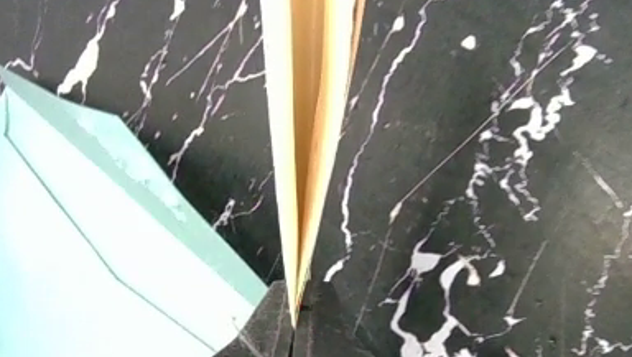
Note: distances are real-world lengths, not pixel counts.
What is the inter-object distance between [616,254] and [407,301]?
67 millimetres

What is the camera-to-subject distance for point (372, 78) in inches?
9.89

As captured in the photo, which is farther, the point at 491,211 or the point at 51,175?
the point at 51,175

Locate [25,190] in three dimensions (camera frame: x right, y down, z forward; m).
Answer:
(-0.127, 0.005, 0.317)

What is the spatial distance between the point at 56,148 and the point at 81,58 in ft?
0.134

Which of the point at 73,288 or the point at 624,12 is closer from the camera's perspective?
the point at 624,12

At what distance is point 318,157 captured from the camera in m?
0.123

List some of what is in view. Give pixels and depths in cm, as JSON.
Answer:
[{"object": "tan letter", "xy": [313, 41], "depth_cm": 12.0}, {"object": "envelope", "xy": [74, 288], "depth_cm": 29.6}]

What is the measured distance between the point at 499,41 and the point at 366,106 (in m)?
0.050

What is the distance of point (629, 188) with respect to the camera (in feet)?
0.685

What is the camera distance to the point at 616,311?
0.672 ft

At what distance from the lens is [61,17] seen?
32.3 cm

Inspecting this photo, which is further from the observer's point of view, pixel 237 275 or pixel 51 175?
pixel 51 175

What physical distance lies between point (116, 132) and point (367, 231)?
0.118 m

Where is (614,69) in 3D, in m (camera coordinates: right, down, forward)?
(0.091, -0.033, 0.216)

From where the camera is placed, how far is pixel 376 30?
25.4 cm

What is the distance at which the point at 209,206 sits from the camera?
10.76 inches

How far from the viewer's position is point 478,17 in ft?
0.780
